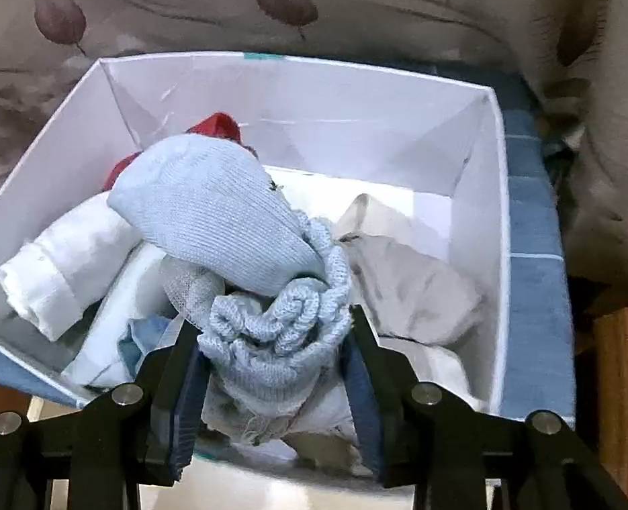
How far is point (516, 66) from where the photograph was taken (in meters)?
0.35

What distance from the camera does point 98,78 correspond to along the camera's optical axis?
0.900ft

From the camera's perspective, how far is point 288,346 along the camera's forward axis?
0.10 meters

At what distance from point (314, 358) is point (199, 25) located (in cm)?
39.3

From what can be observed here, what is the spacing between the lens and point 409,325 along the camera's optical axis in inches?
6.79

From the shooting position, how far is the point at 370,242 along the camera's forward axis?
20.0 centimetres

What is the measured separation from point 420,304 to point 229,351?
0.10 metres

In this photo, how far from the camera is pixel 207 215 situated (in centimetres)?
9.9

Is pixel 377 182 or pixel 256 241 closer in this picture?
pixel 256 241

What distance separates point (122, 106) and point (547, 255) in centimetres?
37.3

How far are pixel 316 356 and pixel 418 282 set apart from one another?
9.0cm

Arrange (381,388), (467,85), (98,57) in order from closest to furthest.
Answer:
(381,388)
(467,85)
(98,57)

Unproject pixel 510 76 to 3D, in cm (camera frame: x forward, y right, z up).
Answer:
(36.9, 20.9, 17.8)

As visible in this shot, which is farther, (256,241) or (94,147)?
(94,147)

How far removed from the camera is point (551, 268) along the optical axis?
28.8cm

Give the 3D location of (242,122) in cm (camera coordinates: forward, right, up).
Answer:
(30.8, -5.5, 10.3)

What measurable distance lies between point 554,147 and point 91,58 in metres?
0.59

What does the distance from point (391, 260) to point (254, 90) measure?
0.17 metres

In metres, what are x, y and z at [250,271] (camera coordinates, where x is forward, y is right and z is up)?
(0.105, -0.016, -0.004)

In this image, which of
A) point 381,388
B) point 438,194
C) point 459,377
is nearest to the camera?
point 381,388

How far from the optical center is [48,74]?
0.43 meters

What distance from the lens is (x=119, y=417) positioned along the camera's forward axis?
7.2 cm

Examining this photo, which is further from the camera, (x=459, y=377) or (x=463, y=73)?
(x=463, y=73)
